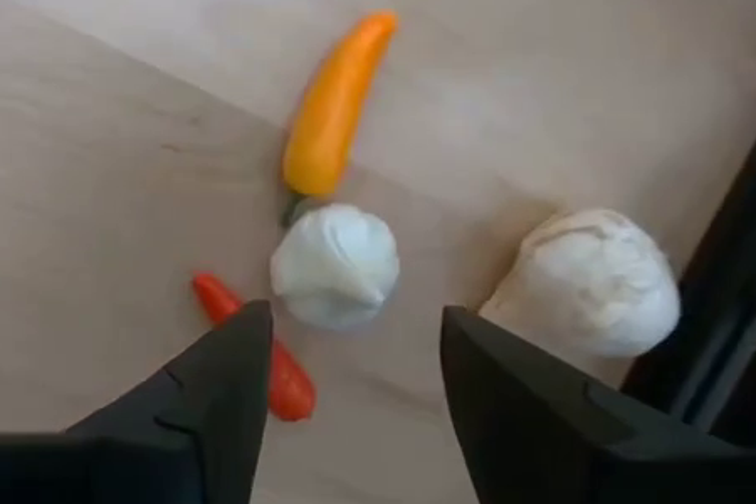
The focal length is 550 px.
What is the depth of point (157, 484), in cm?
4.5
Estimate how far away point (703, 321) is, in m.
0.19
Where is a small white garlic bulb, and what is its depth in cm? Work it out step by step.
Location: (585, 296)
Endpoints: (562, 347), (628, 221)
Size in the image = √((628 - 562)² + (347 - 221)²) = 142 px
Physical size ≈ 4.0 cm
Distance = focal length · physical size / size in the image = 550 · 4.0 / 142 = 15.5 cm
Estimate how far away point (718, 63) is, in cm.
18.3
